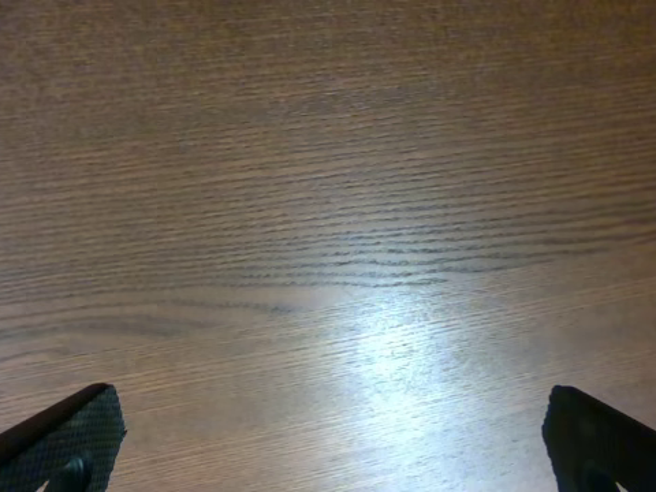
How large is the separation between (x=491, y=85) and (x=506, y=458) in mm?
227

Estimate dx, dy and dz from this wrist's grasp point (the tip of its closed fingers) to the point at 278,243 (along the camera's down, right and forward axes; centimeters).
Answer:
(-3.5, -2.1, 9.5)

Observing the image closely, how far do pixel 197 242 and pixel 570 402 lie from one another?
144mm

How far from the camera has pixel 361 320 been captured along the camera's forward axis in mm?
214

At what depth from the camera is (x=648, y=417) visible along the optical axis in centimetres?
29.2

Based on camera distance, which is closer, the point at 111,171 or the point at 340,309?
the point at 111,171

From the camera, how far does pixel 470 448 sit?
26.7cm

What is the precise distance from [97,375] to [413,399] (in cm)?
15.8

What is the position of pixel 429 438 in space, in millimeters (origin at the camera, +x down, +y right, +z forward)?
(111, 59, 256)

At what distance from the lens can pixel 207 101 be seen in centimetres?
16.3

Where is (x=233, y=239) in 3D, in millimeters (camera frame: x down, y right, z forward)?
(-3, -40, 186)

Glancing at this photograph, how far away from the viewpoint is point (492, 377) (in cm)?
24.8

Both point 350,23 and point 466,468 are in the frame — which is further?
point 466,468

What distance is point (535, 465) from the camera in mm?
287

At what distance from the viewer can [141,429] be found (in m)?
0.214

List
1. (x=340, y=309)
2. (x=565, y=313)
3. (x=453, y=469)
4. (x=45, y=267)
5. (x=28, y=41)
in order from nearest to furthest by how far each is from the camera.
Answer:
1. (x=28, y=41)
2. (x=45, y=267)
3. (x=340, y=309)
4. (x=565, y=313)
5. (x=453, y=469)

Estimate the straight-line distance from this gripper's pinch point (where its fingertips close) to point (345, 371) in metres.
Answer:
0.133

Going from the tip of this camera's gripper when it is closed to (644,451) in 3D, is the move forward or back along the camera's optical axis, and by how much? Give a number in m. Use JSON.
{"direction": "back", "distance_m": 0.029}

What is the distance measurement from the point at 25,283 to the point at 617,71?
263 millimetres

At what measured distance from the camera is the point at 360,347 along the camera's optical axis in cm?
22.1

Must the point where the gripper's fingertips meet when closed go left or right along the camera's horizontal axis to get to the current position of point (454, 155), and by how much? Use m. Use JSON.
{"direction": "right", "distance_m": 0.055}

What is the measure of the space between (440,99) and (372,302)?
0.314 feet

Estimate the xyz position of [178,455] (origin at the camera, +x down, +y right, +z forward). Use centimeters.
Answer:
(10.7, -7.6, 22.4)

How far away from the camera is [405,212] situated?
0.196 m

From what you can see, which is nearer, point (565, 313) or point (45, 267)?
point (45, 267)

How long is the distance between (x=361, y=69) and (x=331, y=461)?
204mm

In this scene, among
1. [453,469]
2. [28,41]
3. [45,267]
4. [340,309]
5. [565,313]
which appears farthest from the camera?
[453,469]
